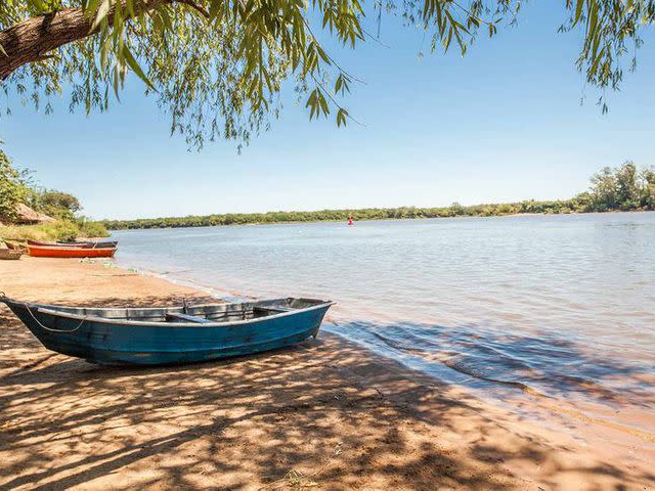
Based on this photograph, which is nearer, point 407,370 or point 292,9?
point 292,9

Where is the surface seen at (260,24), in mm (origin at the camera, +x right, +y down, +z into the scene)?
(-395, -1318, 2697)

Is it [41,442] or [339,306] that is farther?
[339,306]

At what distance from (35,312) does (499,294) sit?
13.0m

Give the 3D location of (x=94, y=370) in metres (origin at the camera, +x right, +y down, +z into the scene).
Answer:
(-3.53, 1.91, 7.01)

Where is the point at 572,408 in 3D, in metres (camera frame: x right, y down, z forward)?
(3.25, 2.17, 5.80)

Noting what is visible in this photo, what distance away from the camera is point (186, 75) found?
34.7 ft

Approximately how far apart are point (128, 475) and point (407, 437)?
2.62 metres

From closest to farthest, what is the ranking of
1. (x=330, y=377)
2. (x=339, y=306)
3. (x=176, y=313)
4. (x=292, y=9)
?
(x=292, y=9)
(x=330, y=377)
(x=176, y=313)
(x=339, y=306)

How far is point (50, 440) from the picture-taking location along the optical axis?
4.51 m

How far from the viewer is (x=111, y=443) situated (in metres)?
4.45

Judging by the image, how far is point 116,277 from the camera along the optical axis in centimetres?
2058

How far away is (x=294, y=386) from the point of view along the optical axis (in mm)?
6354

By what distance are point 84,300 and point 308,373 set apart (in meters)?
10.2

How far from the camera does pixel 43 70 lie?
32.0 ft

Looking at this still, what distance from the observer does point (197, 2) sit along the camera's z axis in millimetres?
6054

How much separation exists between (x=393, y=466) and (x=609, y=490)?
72.2 inches

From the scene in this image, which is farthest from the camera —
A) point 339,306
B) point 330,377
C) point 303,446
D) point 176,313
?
point 339,306

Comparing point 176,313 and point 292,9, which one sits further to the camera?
point 176,313

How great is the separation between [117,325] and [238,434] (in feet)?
9.44

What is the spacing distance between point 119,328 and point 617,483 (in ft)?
20.4

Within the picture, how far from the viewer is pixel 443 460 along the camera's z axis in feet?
13.6

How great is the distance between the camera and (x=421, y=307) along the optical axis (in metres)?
13.2
